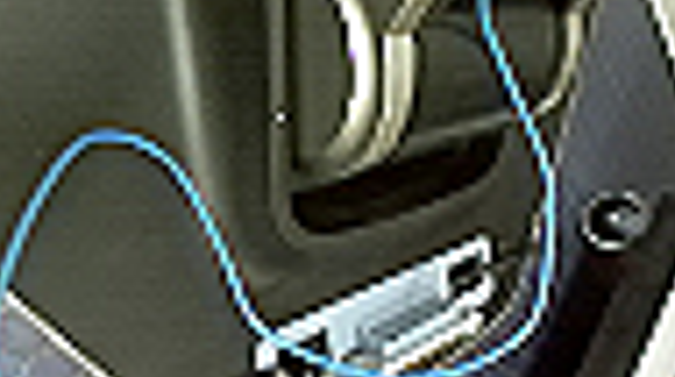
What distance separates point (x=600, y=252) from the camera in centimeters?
142.7 centimetres

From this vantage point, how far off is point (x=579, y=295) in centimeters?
144.9 centimetres

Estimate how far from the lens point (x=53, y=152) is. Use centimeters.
28.6 centimetres

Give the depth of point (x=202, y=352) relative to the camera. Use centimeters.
35.4 centimetres

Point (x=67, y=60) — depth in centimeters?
28.5 centimetres

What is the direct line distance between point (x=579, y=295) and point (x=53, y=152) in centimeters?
137.0 centimetres

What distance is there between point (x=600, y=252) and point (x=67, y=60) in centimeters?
136.1 centimetres

